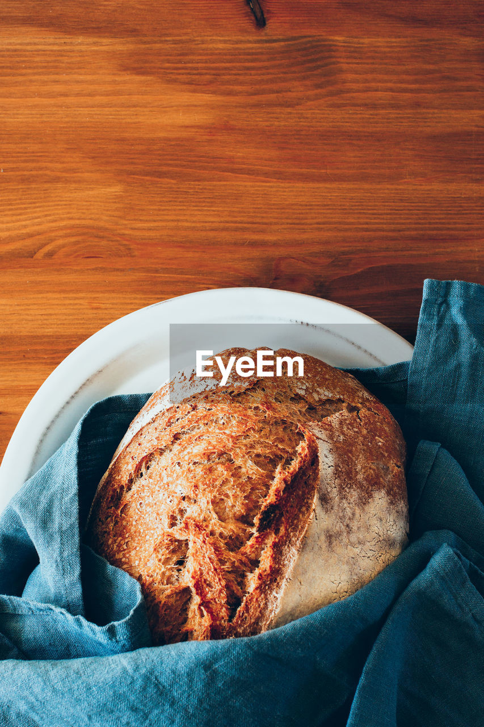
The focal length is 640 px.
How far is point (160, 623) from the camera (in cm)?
39.9
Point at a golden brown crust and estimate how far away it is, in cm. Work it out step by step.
Pixel: (248, 497)
Edges: (113, 563), (392, 421)
Size in the image = √((392 - 113)² + (563 - 421)²) = 313 px
Physical size ≈ 20.0 cm
Distance from the camera = focal length · physical size / size in the image = 640 · 20.0 / 313 = 40.9 cm
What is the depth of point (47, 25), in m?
0.537
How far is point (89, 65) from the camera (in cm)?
53.9
